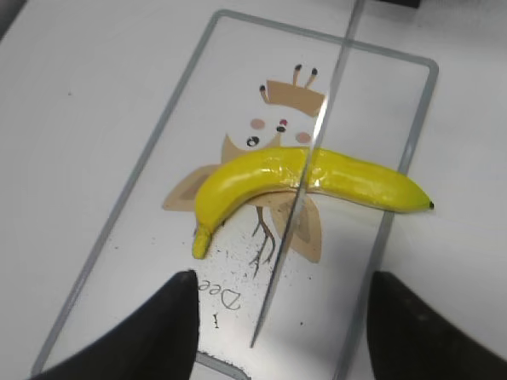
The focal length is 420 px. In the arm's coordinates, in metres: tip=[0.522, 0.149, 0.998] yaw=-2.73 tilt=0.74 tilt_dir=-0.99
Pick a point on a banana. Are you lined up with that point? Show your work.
Banana: pixel (256, 175)
Spot straight below the gripper: (318, 336)
Offset right in the image: about -0.042 m
Offset up in the image: about 0.113 m
Image right, in the arm's axes = (cos(yaw), sin(yaw)) = (cos(-2.73), sin(-2.73)) = (-0.916, -0.400)
Image up, in the arm's axes = (-sin(yaw), cos(yaw)) = (0.400, -0.916)
Move = offset right * image right + offset up * image up = -0.042 * (-0.916, -0.400) + 0.113 * (0.400, -0.916) = (0.084, -0.087) m
Target = tip + move = (0.522, 0.149) + (0.084, -0.087) = (0.606, 0.062) m
Length of the move = sqrt(0.084^2 + (-0.087)^2) = 0.121 m
Lined up (within 0.02 m)? 0.121 >= 0.02, so no
